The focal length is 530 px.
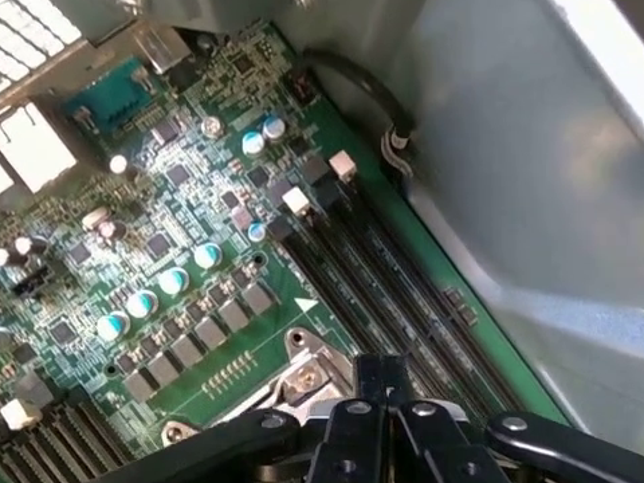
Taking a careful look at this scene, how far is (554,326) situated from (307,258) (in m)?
0.085

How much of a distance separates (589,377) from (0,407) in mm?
192

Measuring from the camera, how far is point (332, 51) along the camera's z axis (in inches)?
5.83

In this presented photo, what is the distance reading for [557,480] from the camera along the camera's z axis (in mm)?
93

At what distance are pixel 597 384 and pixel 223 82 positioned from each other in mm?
160

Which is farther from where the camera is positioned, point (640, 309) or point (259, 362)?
point (259, 362)

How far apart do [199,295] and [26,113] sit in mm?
81

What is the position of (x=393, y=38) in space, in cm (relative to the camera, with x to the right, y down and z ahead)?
(1.7, -4.9, 12.5)

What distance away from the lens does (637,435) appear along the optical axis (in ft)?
0.485

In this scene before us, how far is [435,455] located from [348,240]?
112mm

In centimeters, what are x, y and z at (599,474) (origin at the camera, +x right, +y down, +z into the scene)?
(4.6, 3.9, 8.6)

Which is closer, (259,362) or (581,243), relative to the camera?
(581,243)

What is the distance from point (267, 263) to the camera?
7.70 inches

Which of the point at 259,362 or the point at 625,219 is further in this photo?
the point at 259,362

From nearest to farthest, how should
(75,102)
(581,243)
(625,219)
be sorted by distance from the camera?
(625,219) < (581,243) < (75,102)

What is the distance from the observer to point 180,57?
171 mm

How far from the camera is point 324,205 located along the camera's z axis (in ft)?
0.606

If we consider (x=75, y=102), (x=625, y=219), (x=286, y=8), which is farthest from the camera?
(x=75, y=102)

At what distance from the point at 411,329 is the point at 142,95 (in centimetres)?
13.0

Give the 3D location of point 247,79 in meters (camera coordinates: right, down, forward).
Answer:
(-0.028, -0.061, 0.197)

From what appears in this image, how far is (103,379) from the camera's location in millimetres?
192

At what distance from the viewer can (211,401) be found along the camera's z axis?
7.62 inches

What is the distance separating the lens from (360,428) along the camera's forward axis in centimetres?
9.8
